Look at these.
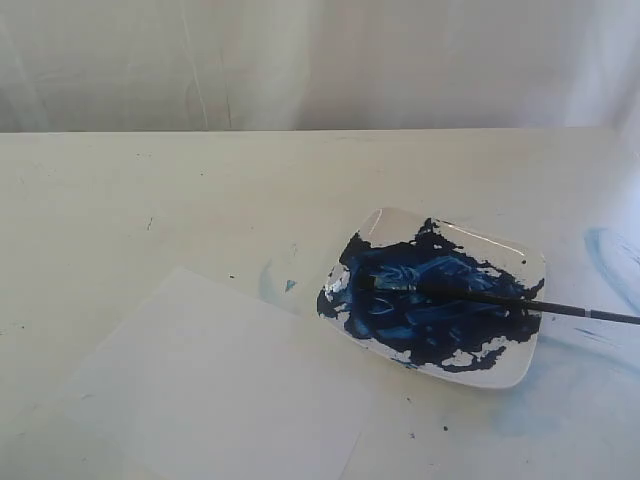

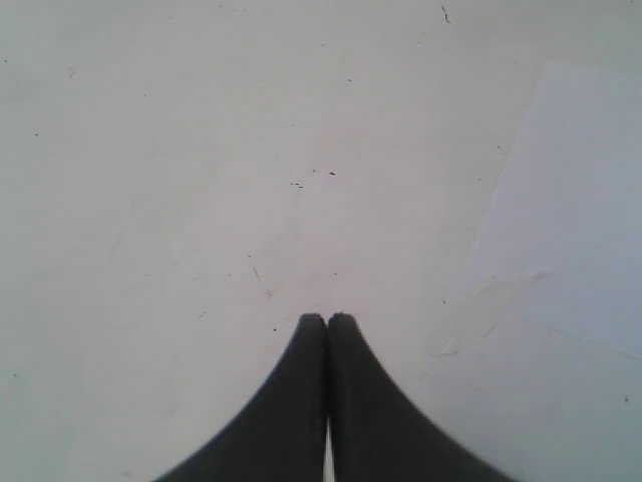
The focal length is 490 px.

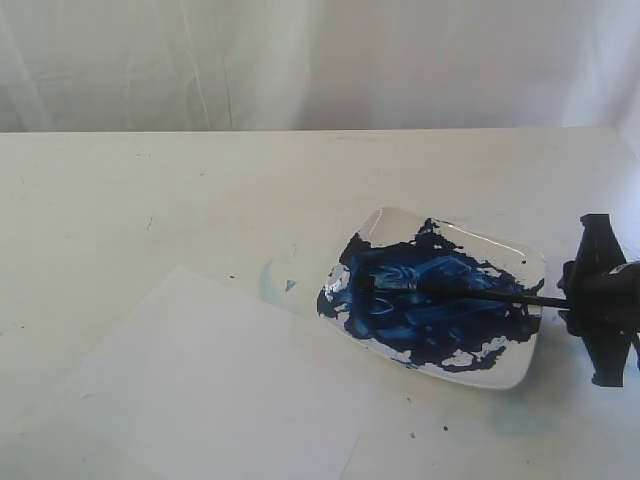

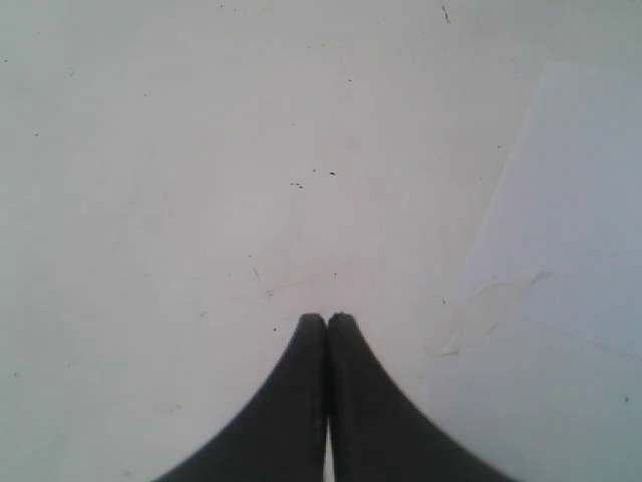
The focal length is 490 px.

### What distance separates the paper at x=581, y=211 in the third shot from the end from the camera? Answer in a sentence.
The paper at x=581, y=211 in the third shot from the end sits 27.9 cm from the camera.

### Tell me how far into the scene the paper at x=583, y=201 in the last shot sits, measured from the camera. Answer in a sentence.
From the lens, the paper at x=583, y=201 in the last shot is about 28.4 cm away.

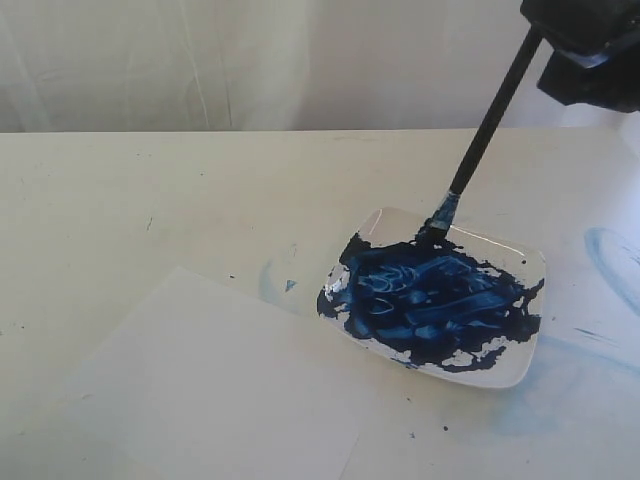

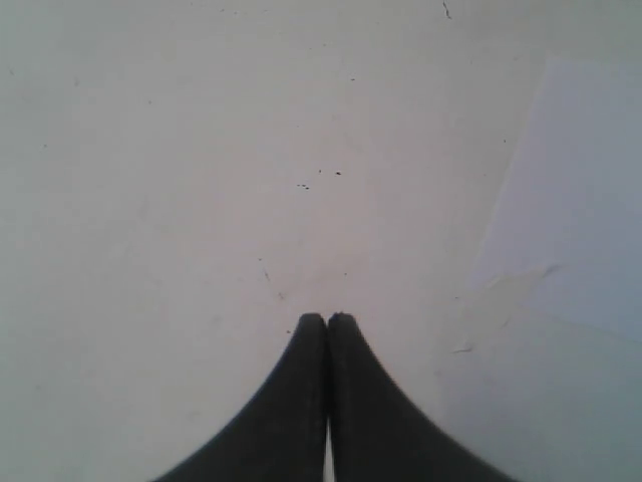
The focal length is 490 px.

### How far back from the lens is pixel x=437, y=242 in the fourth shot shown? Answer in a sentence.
The distance from the camera to pixel x=437, y=242 in the fourth shot shown comes out to 27.6 cm.

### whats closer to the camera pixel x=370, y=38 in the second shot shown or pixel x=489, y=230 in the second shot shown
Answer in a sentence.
Measured from the camera, the closer of pixel x=370, y=38 in the second shot shown and pixel x=489, y=230 in the second shot shown is pixel x=489, y=230 in the second shot shown.

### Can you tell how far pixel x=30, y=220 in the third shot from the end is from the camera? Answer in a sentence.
The distance from the camera to pixel x=30, y=220 in the third shot from the end comes out to 32.3 cm.

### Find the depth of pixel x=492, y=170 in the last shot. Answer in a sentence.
Measured from the camera, pixel x=492, y=170 in the last shot is 30.3 cm away.

